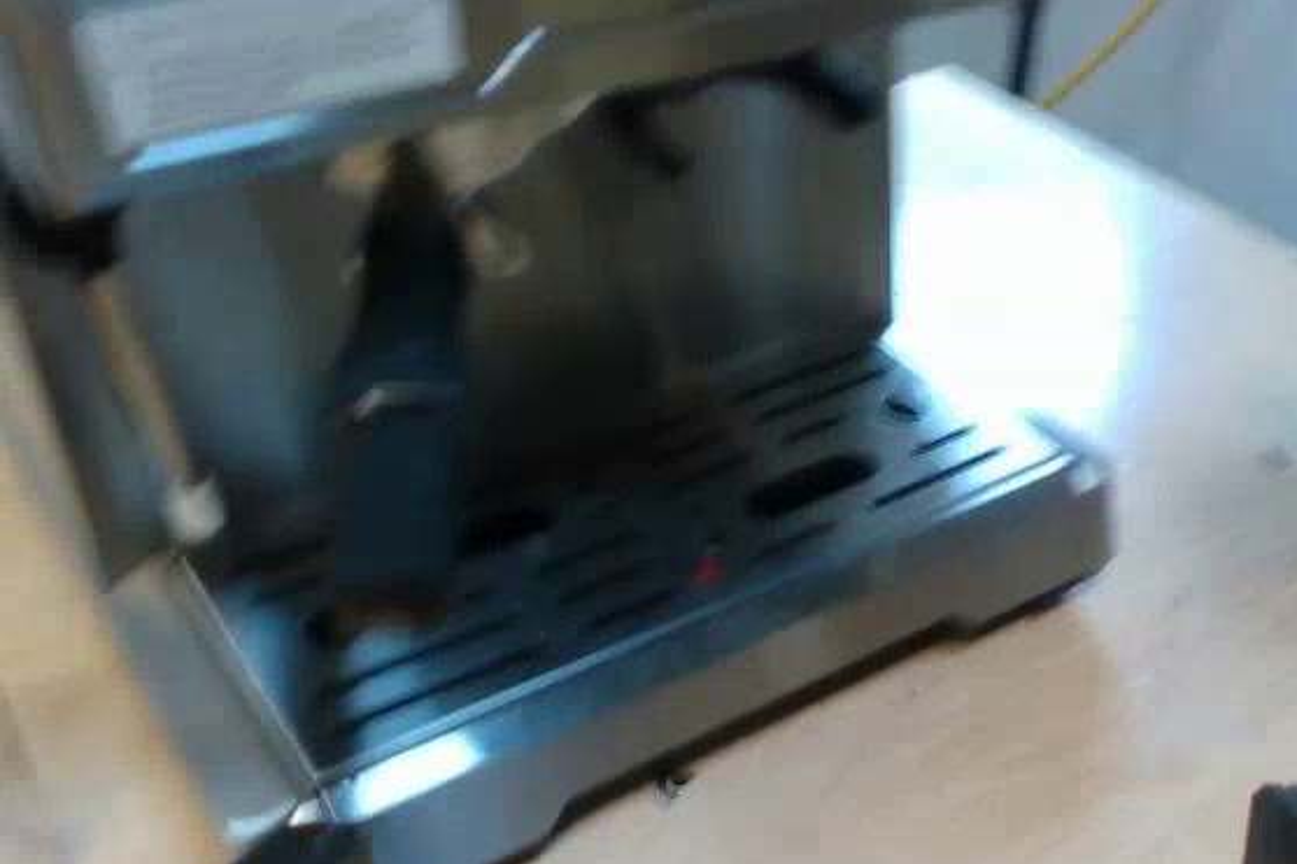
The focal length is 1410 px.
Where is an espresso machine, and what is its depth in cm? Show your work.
Location: (699, 208)
Endpoints: (68, 498), (890, 258)
Size in pixels = √((890 − 68)² + (498 − 258)²) = 856 px
Real size ≈ 30.5 cm
Distance from the camera = focal length × real size / size in pixels = 1410 × 30.5 / 856 = 50.2 cm
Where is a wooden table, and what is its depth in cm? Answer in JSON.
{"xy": [1118, 767], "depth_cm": 46.8}
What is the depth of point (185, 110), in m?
0.26
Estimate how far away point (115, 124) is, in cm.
25.2
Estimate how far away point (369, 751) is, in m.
0.38
